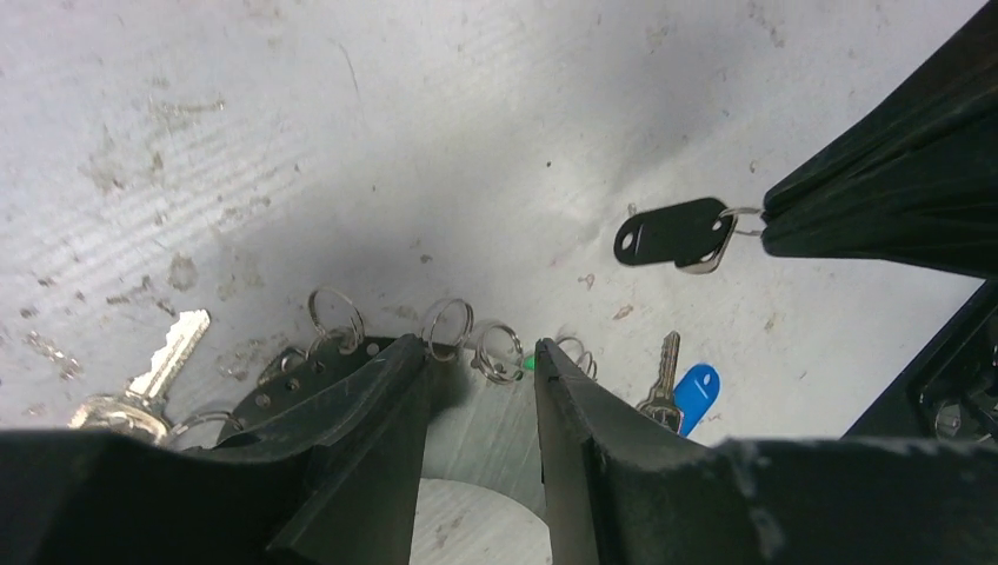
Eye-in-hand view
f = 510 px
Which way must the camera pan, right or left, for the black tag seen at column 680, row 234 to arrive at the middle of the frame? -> Right
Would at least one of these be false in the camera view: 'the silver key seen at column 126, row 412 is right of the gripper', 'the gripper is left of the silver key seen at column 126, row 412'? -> Yes
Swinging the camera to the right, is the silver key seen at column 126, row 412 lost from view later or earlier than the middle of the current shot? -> Earlier
